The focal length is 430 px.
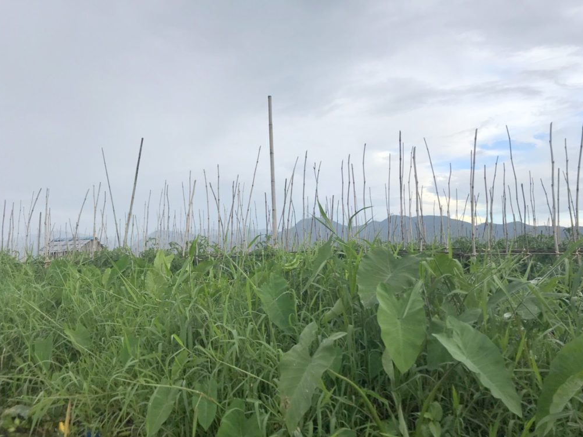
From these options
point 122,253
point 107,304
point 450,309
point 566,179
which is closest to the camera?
point 450,309

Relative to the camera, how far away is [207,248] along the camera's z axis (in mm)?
3892

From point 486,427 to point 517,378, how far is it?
0.18 meters

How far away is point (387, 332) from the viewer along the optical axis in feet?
3.47

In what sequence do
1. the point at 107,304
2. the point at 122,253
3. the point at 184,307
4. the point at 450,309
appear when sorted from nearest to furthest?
the point at 450,309
the point at 184,307
the point at 107,304
the point at 122,253

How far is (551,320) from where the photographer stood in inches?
50.6

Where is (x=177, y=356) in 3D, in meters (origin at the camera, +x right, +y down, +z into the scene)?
(-0.36, 0.44, 1.38)

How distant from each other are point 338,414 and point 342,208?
13.1 ft

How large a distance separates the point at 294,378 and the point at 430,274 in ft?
1.91

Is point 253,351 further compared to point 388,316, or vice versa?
point 253,351

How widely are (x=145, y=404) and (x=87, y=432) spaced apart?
0.69ft

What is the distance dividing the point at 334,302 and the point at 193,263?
1947 millimetres

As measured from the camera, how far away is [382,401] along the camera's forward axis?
4.00 ft

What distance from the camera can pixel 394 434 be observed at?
1.12m

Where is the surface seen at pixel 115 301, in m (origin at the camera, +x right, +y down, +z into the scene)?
(-0.84, 0.40, 2.07)

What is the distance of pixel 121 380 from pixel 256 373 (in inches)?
19.7

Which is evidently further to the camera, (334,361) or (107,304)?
(107,304)

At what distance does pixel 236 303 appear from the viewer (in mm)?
1702

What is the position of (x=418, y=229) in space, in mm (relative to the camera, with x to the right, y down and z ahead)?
(1156, 102, 3958)

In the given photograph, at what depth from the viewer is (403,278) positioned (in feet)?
4.37

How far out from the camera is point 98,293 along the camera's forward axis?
224cm

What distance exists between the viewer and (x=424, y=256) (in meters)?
1.36

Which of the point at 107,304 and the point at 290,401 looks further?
the point at 107,304
